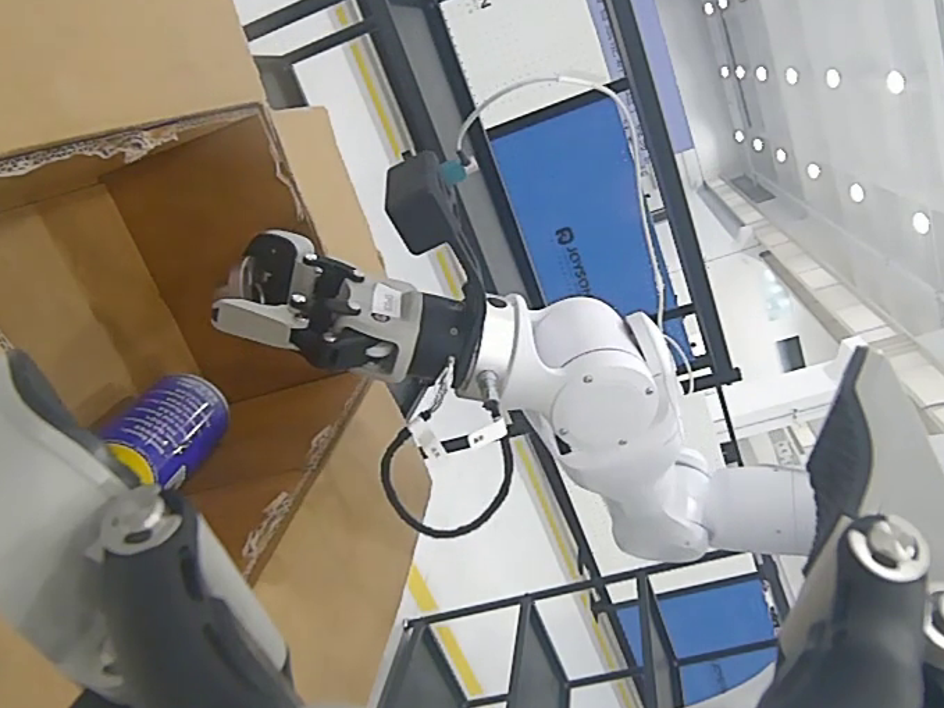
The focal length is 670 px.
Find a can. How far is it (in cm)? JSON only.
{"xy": [174, 424], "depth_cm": 45.1}
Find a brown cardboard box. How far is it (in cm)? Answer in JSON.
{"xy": [57, 68], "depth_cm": 29.9}
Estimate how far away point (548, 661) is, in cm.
177.8
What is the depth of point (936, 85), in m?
4.878
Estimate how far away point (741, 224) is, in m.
6.312
